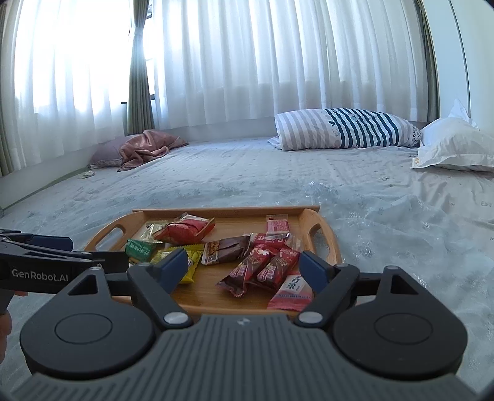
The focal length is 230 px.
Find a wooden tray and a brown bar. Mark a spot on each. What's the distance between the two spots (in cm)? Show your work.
Wooden tray: at (324, 228), depth ≈ 30.5 cm
Brown bar: at (228, 250), depth ≈ 30.0 cm
Offset in the image plane ≈ 13.4 cm
Depth offset = 30.5 - 30.0 = 0.5 cm
Straight-line distance = √(offset in the image plane² + depth offset²) = √(13.4² + 0.5²) = 13.4 cm
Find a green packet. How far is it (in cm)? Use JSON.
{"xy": [139, 247], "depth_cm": 30.8}
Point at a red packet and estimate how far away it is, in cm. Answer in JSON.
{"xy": [182, 231], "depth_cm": 32.5}
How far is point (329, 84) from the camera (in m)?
1.390
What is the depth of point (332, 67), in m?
1.343
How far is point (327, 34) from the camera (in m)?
1.251
